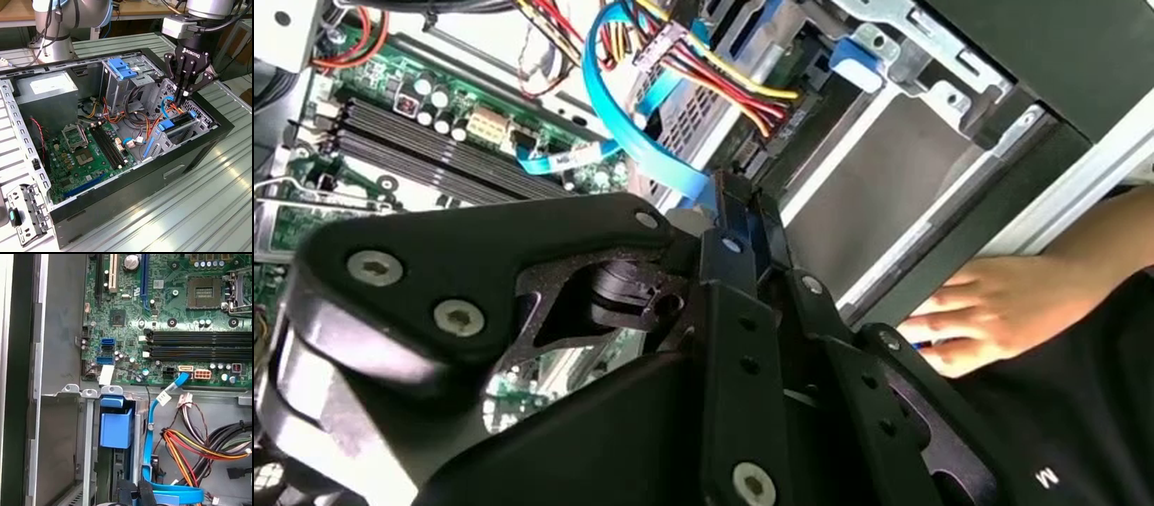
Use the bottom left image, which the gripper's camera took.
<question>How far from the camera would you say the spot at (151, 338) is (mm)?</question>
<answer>That's 326 mm.</answer>
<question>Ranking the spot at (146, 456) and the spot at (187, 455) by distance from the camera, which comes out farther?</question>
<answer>The spot at (187, 455), I'd say.</answer>
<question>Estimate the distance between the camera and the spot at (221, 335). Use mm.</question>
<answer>Roughly 317 mm.</answer>
